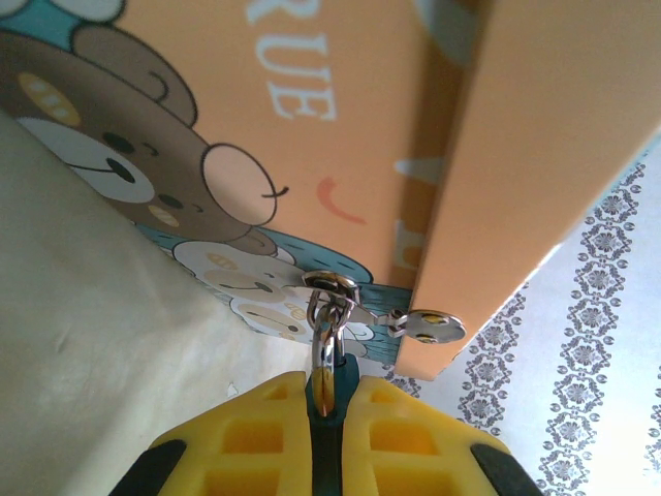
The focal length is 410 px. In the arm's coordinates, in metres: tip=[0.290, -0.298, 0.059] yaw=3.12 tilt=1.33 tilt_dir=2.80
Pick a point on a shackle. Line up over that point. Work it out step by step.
Shackle: at (325, 341)
Where the gripper would land: (154, 356)
Error right in the image ≈ 0.001 m
Error up in the image ≈ 0.022 m
Image right, in the arm's axes = (cos(yaw), sin(yaw)) = (cos(3.12), sin(3.12)) = (-1.000, 0.022)
Image up, in the arm's axes = (-sin(yaw), cos(yaw)) = (-0.022, -1.000)
Move = error right × image right + error up × image up = 0.001 × (-1.000, 0.022) + 0.022 × (-0.022, -1.000) = (-0.001, -0.022) m
Goal = tip + move = (0.290, -0.298) + (-0.001, -0.022) = (0.289, -0.320) m
Length of the move = √((-0.001)² + (-0.022)²) = 0.022 m
Already lined up (within 0.02 m)? 0.022 ≥ 0.02, so no
